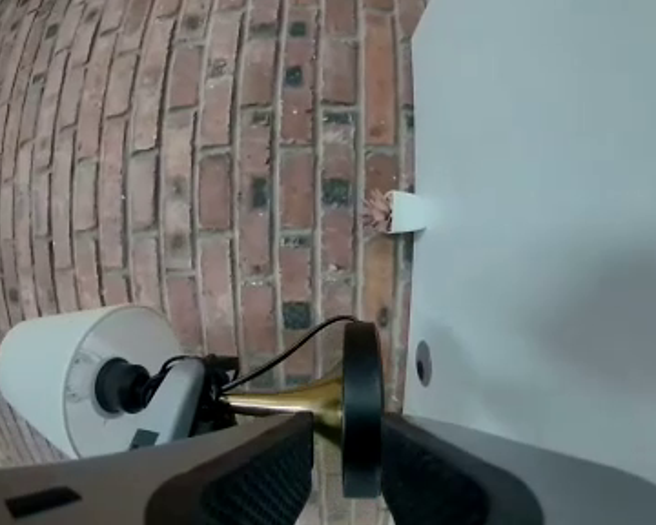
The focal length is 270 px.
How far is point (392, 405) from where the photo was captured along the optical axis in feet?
1.383

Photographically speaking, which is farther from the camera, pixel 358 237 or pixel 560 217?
pixel 358 237

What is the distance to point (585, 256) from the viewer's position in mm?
115

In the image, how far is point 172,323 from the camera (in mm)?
396

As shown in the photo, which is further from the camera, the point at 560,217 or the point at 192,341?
the point at 192,341

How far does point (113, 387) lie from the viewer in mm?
192

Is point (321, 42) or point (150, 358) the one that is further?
point (321, 42)

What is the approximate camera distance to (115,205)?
37.6cm

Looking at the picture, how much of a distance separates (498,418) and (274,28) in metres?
0.572

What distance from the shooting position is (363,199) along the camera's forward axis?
38.9 cm

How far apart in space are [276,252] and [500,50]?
347 millimetres

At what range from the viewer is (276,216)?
1.272 ft

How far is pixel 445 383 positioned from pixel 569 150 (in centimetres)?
25.6

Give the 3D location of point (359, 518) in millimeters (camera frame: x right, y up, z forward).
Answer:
(62, -542, 444)

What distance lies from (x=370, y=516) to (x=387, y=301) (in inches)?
18.95

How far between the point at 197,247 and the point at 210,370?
0.237 meters

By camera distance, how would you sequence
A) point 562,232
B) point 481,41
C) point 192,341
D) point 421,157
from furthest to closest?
1. point 192,341
2. point 421,157
3. point 481,41
4. point 562,232

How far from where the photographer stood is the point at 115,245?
1.252ft

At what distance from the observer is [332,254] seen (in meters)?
0.395

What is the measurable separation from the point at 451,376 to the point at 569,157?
0.235 meters

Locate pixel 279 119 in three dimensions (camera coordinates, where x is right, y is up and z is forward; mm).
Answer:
(-71, 208, 375)

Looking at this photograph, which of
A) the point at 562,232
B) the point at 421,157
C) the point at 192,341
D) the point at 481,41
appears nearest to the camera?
the point at 562,232

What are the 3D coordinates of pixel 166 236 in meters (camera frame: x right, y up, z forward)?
(-0.243, 0.042, 0.384)
